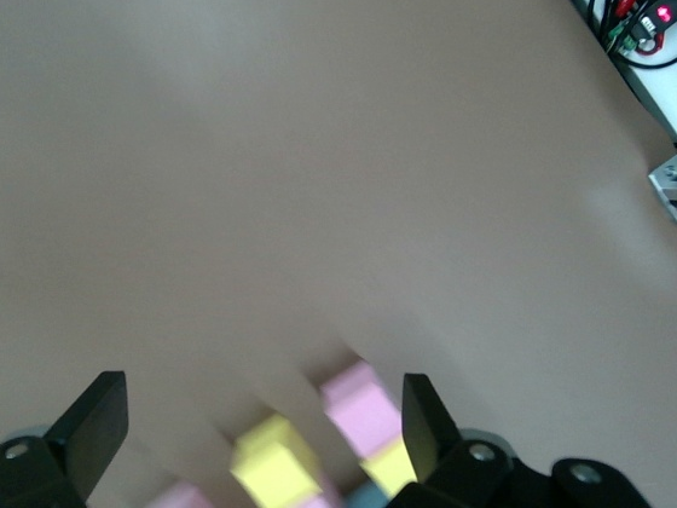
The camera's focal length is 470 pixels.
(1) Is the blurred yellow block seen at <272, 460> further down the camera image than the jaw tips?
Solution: Yes.
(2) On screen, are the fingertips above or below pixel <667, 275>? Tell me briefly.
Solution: The fingertips appear below pixel <667, 275> in the image.
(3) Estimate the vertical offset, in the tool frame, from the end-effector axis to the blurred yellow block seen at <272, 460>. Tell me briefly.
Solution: It's 8 in down in the gripper's frame.
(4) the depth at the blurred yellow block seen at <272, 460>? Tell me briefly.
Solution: I'd estimate 19 in.
